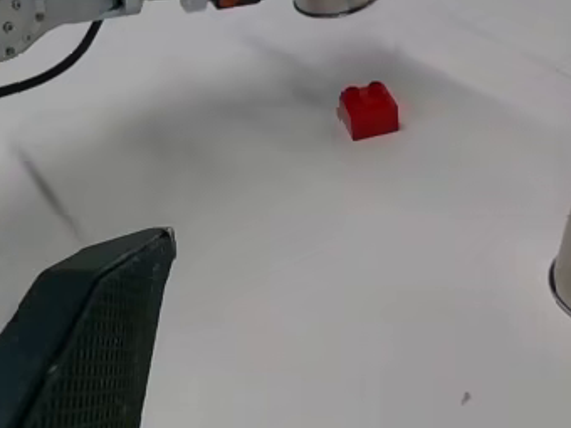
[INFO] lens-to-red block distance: 16 inches
